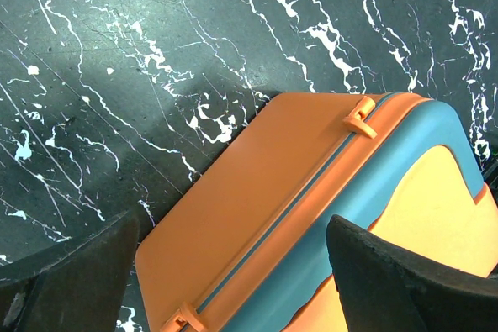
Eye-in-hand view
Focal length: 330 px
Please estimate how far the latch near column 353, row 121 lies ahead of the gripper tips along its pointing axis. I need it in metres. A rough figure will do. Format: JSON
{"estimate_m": 0.05}
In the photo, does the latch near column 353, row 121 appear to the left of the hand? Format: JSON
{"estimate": false}
